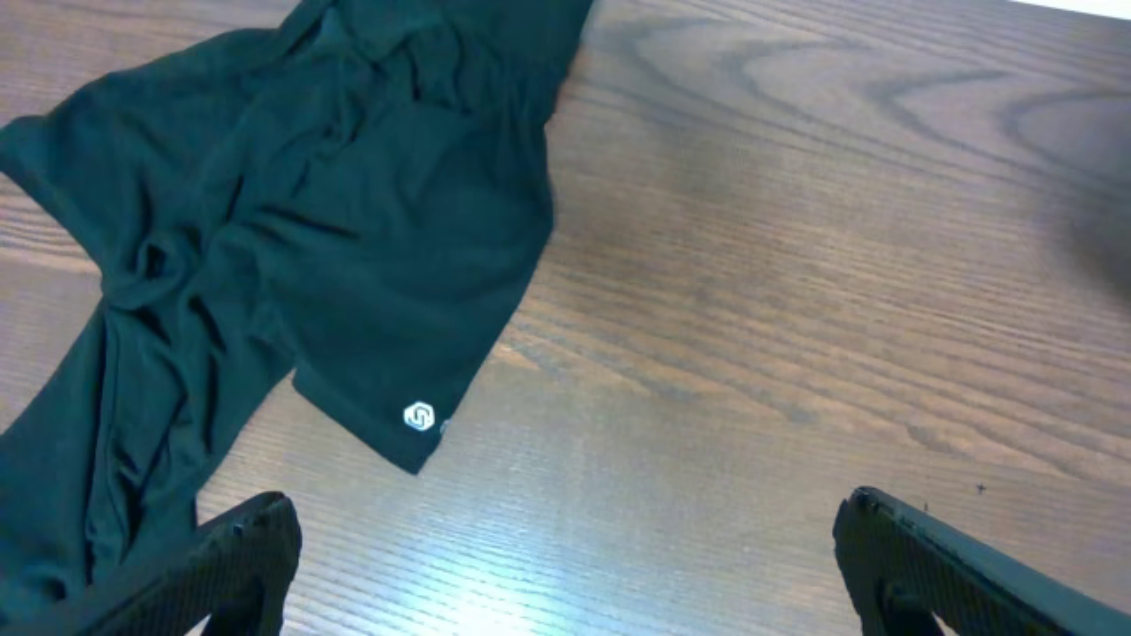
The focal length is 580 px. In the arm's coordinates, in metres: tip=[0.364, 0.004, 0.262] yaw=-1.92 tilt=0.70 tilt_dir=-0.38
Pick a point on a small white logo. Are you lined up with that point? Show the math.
Small white logo: at (417, 414)
Spot straight below the gripper: (557, 476)
Gap right in the image ≈ -0.088 m
Gap up in the image ≈ 0.037 m
Image right, in the arm's axes = (cos(yaw), sin(yaw)) = (cos(-1.92), sin(-1.92)) = (-0.342, -0.940)
Image up, in the arm's axes = (-sin(yaw), cos(yaw)) = (0.940, -0.342)
Move = gap right × image right + gap up × image up = -0.088 × (-0.342, -0.940) + 0.037 × (0.940, -0.342) = (0.065, 0.070) m
New position = tip + move = (0.364, 0.004) + (0.065, 0.070) = (0.429, 0.074) m
Length of the move = √(0.065² + 0.070²) = 0.096 m
Lined up (within 0.02 m)? 0.096 ≥ 0.02, so no
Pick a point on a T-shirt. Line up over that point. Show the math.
T-shirt: at (292, 182)
Spot straight below the gripper: (557, 476)
Gap right in the image ≈ -0.185 m
Gap up in the image ≈ 0.192 m
Image right, in the arm's axes = (cos(yaw), sin(yaw)) = (cos(-1.92), sin(-1.92)) = (-0.342, -0.940)
Image up, in the arm's axes = (-sin(yaw), cos(yaw)) = (0.940, -0.342)
Move = gap right × image right + gap up × image up = -0.185 × (-0.342, -0.940) + 0.192 × (0.940, -0.342) = (0.244, 0.108) m
New position = tip + move = (0.364, 0.004) + (0.244, 0.108) = (0.608, 0.112) m
Length of the move = √(0.244² + 0.108²) = 0.267 m
Lined up already (within 0.02 m)? 0.267 ≥ 0.02, so no
